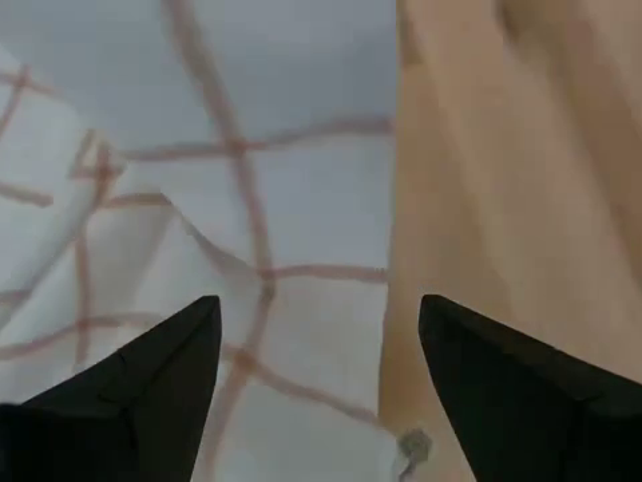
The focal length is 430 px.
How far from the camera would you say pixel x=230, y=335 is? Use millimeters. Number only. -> 211
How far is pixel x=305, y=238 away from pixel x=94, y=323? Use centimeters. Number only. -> 11.8
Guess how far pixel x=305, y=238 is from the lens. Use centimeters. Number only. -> 21.9
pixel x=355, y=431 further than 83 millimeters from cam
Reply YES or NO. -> YES
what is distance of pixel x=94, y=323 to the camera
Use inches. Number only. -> 8.4
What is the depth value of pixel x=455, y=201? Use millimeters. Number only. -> 230
